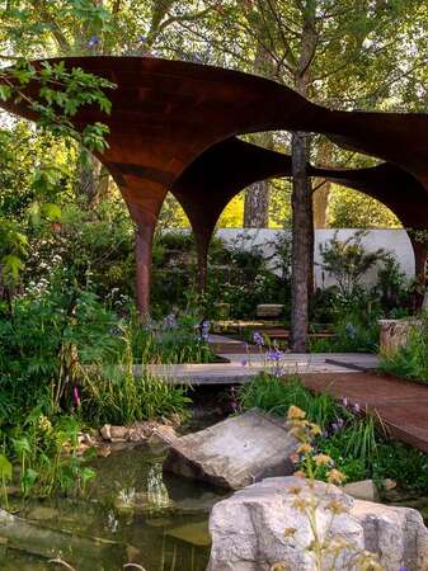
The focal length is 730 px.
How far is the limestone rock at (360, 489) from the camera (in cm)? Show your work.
Opposite edges: (343, 490), (376, 485)
True size ≈ 20.8 cm
Size in the image = √((376 − 343)² + (490 − 485)²) = 33 px
Depth = focal length × true size ÷ size in the image = 730 × 20.8 ÷ 33 = 460.1 cm
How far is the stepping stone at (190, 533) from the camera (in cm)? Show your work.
Opposite edges: (165, 533), (208, 527)
True size ≈ 24.1 cm
Size in the image = √((208 − 165)² + (533 − 527)²) = 43 px
Depth = focal length × true size ÷ size in the image = 730 × 24.1 ÷ 43 = 409.1 cm
